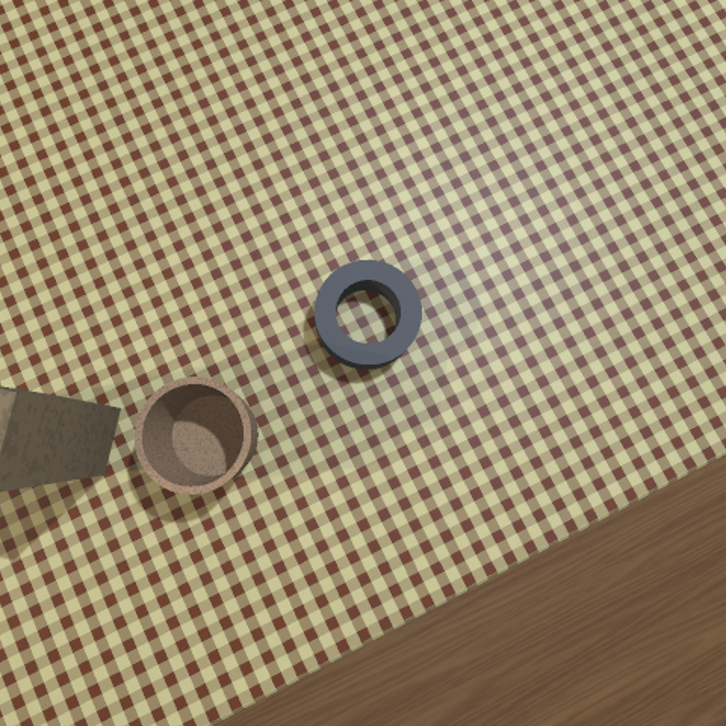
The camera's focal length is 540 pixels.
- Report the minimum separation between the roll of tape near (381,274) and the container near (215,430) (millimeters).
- 48 millimeters
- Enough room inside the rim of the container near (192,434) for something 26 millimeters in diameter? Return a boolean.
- True
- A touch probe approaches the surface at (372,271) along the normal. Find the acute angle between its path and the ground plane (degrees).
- 89 degrees
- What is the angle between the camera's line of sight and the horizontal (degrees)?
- 81 degrees
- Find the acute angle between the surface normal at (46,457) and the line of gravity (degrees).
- 90 degrees
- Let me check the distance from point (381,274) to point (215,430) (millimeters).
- 114 millimeters
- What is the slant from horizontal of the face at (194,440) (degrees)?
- 0 degrees
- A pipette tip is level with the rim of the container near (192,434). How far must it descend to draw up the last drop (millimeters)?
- 39 millimeters
